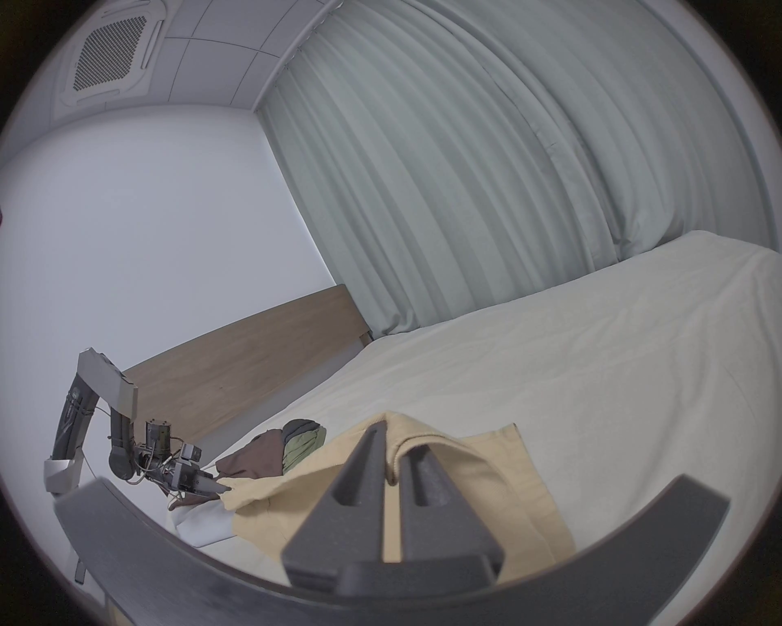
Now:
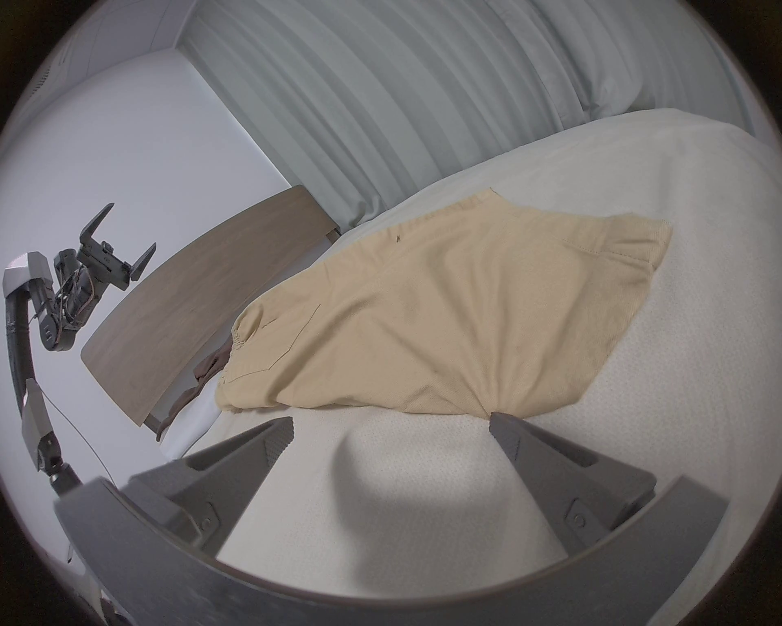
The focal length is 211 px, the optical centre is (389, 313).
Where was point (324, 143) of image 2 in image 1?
[370, 254]
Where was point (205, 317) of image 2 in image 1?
[230, 397]
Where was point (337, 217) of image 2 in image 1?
[372, 323]
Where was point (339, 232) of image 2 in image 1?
[371, 336]
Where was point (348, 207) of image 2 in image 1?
[383, 316]
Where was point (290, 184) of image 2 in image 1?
[334, 281]
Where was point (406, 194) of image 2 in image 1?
[439, 316]
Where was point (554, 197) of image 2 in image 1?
[562, 452]
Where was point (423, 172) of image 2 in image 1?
[457, 298]
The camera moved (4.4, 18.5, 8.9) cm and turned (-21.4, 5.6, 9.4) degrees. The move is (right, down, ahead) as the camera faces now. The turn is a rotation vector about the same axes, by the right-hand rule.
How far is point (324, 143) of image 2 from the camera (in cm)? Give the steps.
In image 1: (370, 254)
Lens distortion: too large to triangulate
Estimated depth: about 97.7 cm
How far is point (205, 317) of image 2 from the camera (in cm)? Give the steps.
In image 1: (230, 397)
Lens distortion: too large to triangulate
Estimated depth: about 73.1 cm
